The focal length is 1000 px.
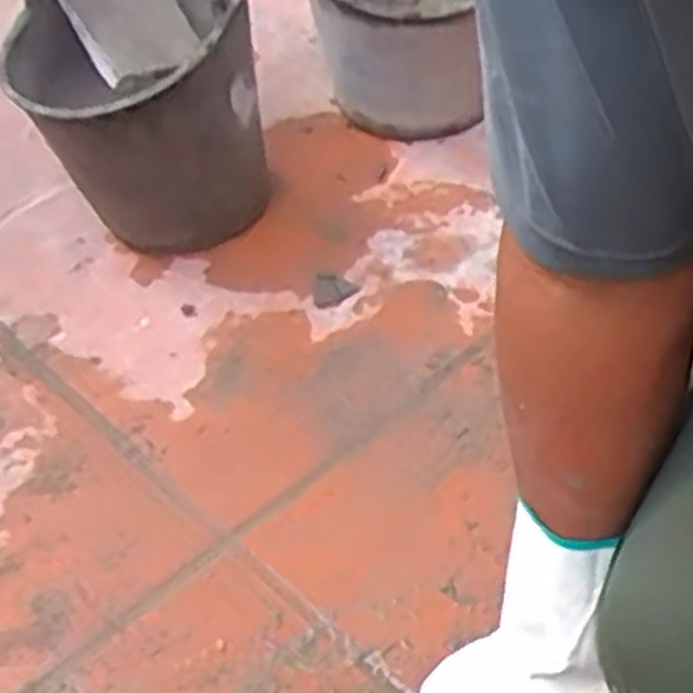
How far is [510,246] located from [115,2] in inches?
27.18

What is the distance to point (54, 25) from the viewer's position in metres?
0.99

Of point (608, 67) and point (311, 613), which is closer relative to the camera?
point (608, 67)

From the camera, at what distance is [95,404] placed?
910 millimetres

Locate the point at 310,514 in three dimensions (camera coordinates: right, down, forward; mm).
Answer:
(-28, 133, 788)

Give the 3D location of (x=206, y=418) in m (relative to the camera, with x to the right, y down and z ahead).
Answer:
(-0.119, 0.064, 0.878)

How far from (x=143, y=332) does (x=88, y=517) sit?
0.21 metres

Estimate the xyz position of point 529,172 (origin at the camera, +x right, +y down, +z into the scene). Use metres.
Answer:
(0.066, -0.061, 0.361)

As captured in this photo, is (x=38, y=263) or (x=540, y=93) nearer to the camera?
(x=540, y=93)

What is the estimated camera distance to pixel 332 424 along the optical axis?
854 millimetres

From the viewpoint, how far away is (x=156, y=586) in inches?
29.74

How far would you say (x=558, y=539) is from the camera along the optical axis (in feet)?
1.47

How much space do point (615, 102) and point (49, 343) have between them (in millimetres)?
765

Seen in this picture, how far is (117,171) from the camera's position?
34.94 inches

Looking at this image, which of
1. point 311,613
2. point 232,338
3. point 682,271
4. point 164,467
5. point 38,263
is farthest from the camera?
point 38,263

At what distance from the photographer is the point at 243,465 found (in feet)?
2.74

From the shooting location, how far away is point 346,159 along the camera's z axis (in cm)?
113.0

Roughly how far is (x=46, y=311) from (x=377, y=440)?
1.237 ft

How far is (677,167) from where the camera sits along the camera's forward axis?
0.33 meters

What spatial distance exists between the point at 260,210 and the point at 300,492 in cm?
37.2

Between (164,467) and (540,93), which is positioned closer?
(540,93)

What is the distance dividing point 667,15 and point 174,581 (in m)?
0.59

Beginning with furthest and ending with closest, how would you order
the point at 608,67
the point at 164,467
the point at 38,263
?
the point at 38,263, the point at 164,467, the point at 608,67
